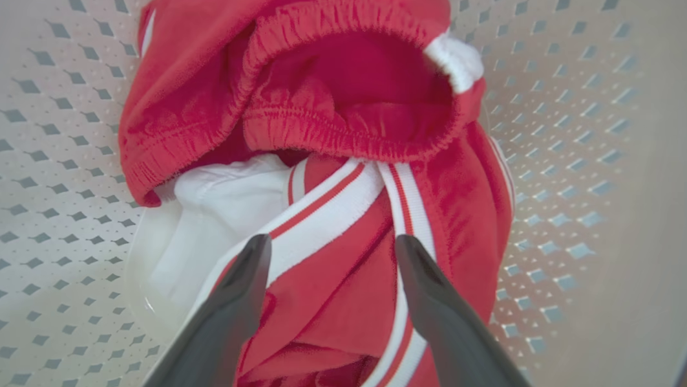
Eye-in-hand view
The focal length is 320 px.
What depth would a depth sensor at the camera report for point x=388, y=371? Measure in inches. About 4.5 inches from the camera.
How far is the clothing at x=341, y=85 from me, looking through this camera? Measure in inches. Around 5.7 inches.
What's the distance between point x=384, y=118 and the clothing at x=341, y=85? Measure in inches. Around 1.1 inches.
